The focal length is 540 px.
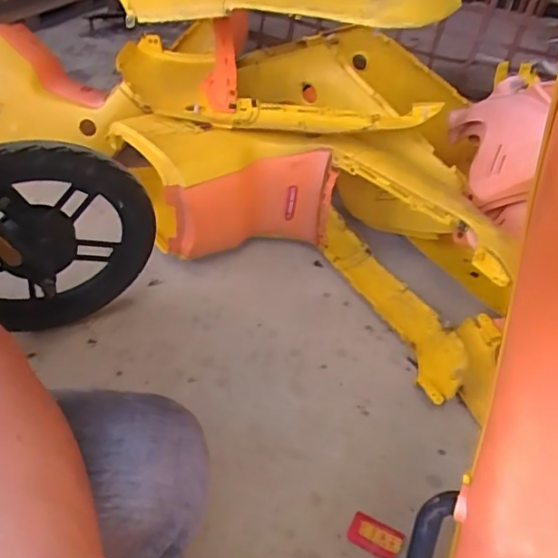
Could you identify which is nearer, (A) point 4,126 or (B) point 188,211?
(B) point 188,211

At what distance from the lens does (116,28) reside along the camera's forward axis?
7.616ft

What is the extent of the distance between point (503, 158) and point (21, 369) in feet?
3.08

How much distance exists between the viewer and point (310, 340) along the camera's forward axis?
41.60 inches

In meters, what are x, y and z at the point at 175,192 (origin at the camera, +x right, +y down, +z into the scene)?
(-0.202, -0.168, 1.040)

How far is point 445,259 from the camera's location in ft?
4.19

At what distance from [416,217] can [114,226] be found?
702 millimetres

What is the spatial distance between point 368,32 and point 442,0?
1.210 ft

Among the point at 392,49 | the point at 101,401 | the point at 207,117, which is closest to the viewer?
the point at 101,401

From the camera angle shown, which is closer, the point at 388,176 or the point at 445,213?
the point at 445,213

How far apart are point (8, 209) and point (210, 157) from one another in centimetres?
39.0

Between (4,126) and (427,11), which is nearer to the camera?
(427,11)

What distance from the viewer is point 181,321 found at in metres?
1.07

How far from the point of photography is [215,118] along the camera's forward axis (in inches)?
44.87

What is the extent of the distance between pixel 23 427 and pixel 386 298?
976mm

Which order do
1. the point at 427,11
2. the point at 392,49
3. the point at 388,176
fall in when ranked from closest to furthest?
the point at 427,11
the point at 388,176
the point at 392,49

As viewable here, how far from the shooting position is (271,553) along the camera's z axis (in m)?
0.77

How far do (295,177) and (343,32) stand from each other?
425 mm

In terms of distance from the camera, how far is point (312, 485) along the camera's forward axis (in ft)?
2.79

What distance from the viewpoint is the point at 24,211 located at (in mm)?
844

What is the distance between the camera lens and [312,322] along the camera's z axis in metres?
1.09

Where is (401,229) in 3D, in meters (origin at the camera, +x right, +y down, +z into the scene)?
(0.277, -0.115, 1.257)

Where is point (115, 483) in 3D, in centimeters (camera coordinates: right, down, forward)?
(-9.4, 11.8, 30.9)
